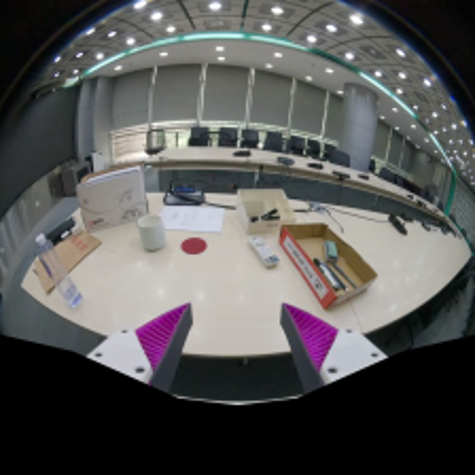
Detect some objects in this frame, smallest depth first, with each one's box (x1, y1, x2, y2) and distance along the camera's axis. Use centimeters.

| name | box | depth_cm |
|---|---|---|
| white cup | [138, 214, 165, 250] | 53.9 |
| white remote control | [248, 238, 280, 267] | 58.1 |
| red round coaster | [180, 238, 208, 254] | 64.1 |
| red cardboard box | [280, 225, 377, 307] | 70.5 |
| white paper sheet | [161, 206, 225, 233] | 77.9 |
| black office chair | [380, 168, 394, 184] | 303.6 |
| black office chair | [329, 148, 350, 168] | 303.9 |
| black office chair | [189, 127, 210, 146] | 420.4 |
| black office chair | [144, 129, 165, 157] | 420.8 |
| black office chair | [218, 127, 238, 146] | 438.3 |
| black office chair | [263, 131, 282, 153] | 464.9 |
| black office chair | [240, 129, 259, 148] | 474.0 |
| black office chair | [288, 136, 305, 155] | 497.0 |
| black office chair | [324, 144, 337, 159] | 521.5 |
| black office chair | [305, 140, 320, 159] | 521.7 |

